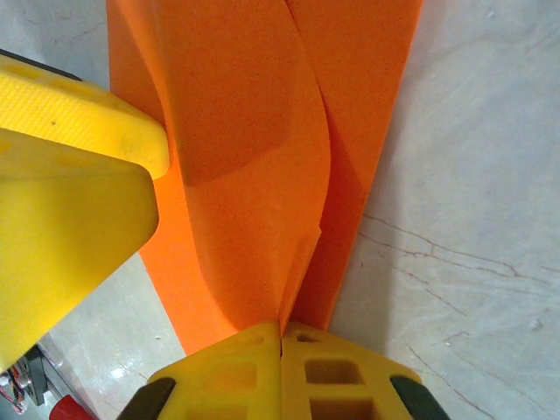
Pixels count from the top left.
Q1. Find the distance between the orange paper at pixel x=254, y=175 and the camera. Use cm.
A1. The orange paper at pixel x=254, y=175 sits about 8.1 cm away.

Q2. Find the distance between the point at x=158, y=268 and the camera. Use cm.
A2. The point at x=158, y=268 sits about 12.2 cm away.

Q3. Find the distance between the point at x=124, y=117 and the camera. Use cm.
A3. The point at x=124, y=117 sits about 9.4 cm away.

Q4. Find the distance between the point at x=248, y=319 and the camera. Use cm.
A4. The point at x=248, y=319 sits about 9.7 cm away.

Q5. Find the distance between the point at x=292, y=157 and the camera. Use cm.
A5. The point at x=292, y=157 sits about 7.3 cm away.

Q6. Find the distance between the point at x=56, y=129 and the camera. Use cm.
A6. The point at x=56, y=129 sits about 9.1 cm away.

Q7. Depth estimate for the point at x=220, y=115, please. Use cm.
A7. 8.2 cm from the camera.

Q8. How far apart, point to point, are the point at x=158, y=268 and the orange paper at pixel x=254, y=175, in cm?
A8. About 6.2 cm apart.

